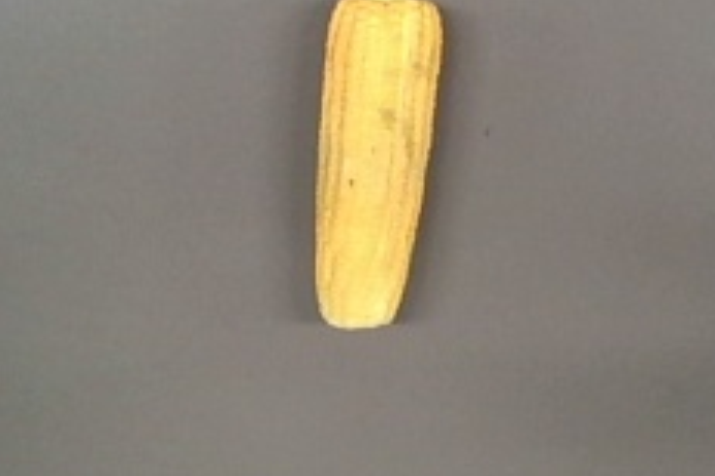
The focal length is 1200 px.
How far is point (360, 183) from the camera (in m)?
0.532
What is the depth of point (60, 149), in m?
0.571
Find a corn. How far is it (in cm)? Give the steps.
Pixel: (382, 159)
Edges: (317, 154), (431, 165)
Apparent span = √((431 − 317)² + (165 − 154)²) = 115 px
Actual span ≈ 5.1 cm
Distance from the camera = focal length × actual span / apparent span = 1200 × 5.1 / 115 = 53.2 cm
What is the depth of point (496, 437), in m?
0.594
